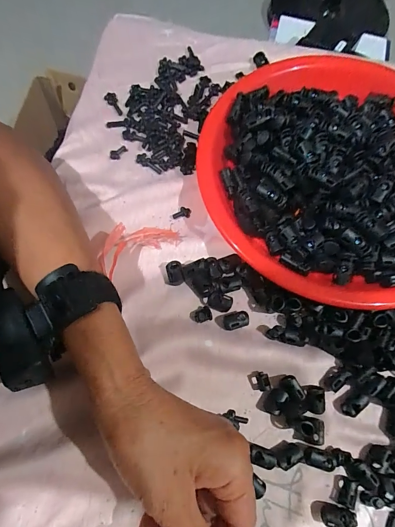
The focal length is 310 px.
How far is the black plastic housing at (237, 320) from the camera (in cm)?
25.9
